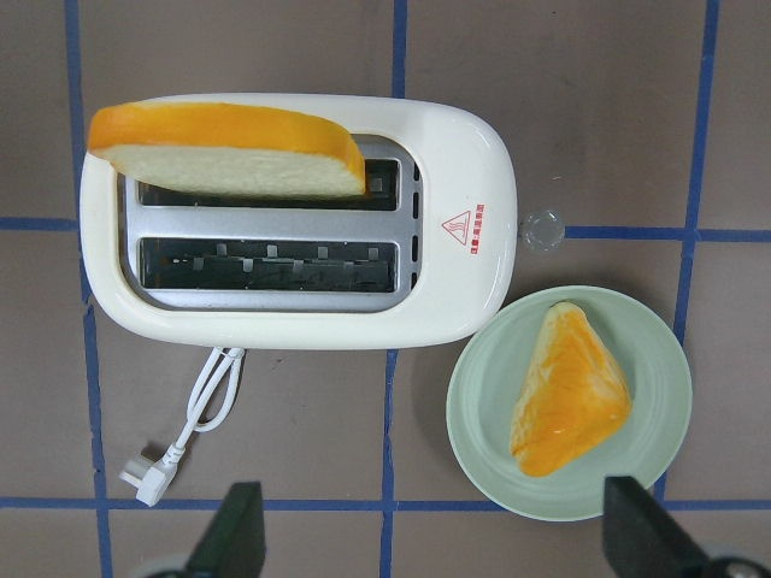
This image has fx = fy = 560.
Input: Which way should I jog the tool to line it up with the bread slice seen at (574, 402), left or right?
Output: right
Input: How far does the hand need to go straight ahead to be even with the bread slice seen at (574, 402) (centimeters)? Just the number.
Output: 26
